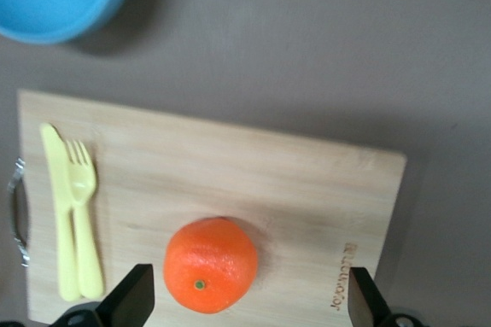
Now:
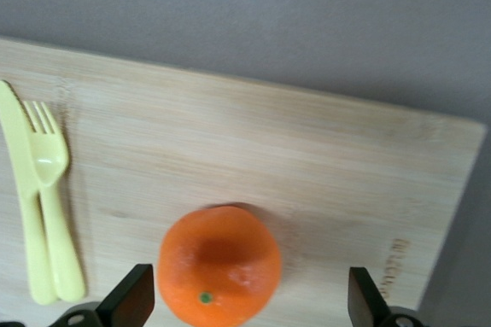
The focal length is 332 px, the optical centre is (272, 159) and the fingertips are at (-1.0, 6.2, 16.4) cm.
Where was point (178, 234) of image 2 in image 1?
[180, 238]
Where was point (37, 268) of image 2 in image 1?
[66, 270]
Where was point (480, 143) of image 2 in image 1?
[403, 169]
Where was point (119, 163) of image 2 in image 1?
[135, 186]
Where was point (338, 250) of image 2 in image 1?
[303, 253]
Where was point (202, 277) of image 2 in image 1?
[197, 269]
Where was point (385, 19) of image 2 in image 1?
[331, 80]
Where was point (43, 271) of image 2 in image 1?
[70, 273]
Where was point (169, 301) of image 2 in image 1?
[172, 288]
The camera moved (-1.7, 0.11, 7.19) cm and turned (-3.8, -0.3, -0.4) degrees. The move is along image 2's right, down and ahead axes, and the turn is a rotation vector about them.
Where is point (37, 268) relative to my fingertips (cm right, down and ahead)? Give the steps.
In image 1: (66, 270)
Lens distortion: small
Corrected for the turn = (66, 270) rotated by (3.8, 0.3, 0.4) degrees = (72, 244)
Parallax in x = 72 - 37 = 35 px
Pixels from centre = 72 - 272 = -200 px
Depth = (focal length * move right - pixels from centre * move ahead) / parallax = (332 * (-1.7) - (-200) * 7.19) / 35 = (-564.4 - (-1438)) / 35 = 873.6 / 35 = 25.0 cm
Right of the camera ~ -17.9 cm
Down from the camera ~ 8.3 cm
Offset = (right, down, depth) - fingertips = (-17.9, 8.3, 25.0) - (-1.0, 6.2, 16.4) = (-16.9, 2.1, 8.6) cm
Between the fingers? no
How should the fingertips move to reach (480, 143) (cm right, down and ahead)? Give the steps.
In image 1: (403, 169)
Lens distortion: small
Corrected for the turn = (403, 169) rotated by (3.8, 0.3, 0.4) degrees = (405, 148)
Parallax in x = 405 - 480 = -75 px
Pixels from centre = 405 - 272 = 133 px
Depth = (focal length * move right - pixels from centre * move ahead) / parallax = (332 * (-1.7) - 133 * 7.19) / (-75) = (-564.4 - 956.27) / (-75) = -1520.67 / (-75) = 20.3 cm
Right of the camera = (x - centre x) * depth / focal length = (480 - 272) * 20.3 / 332 = 12.7 cm
Down from the camera = (y - centre y) * depth / focal length = (143 - 159) * 20.3 / 332 = -1.0 cm
Offset = (right, down, depth) - fingertips = (12.7, -1.0, 20.3) - (-1.0, 6.2, 16.4) = (13.7, -7.2, 3.9) cm
Between the fingers? no
